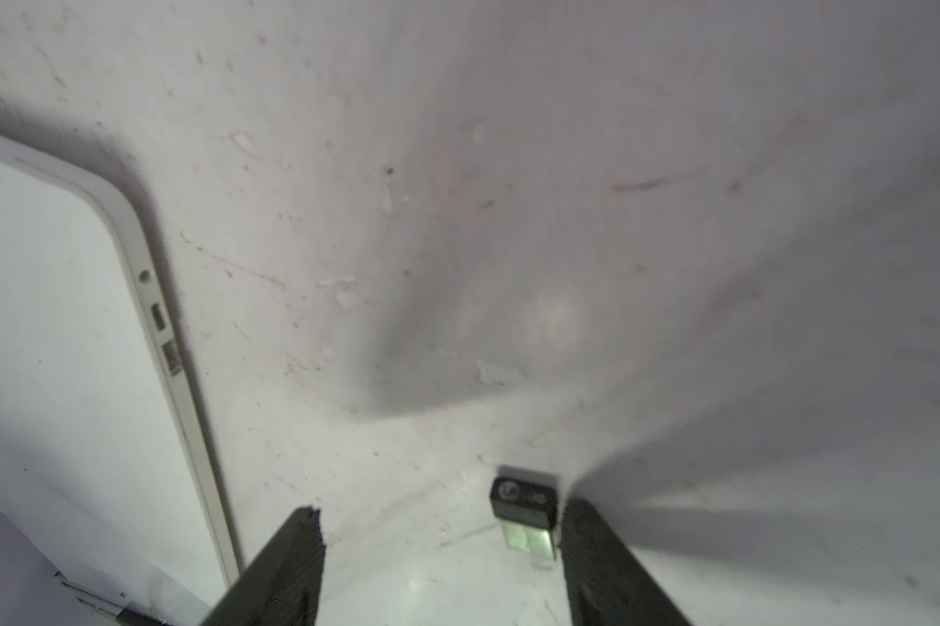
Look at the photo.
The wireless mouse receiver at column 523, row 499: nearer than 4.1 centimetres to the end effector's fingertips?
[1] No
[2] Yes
2

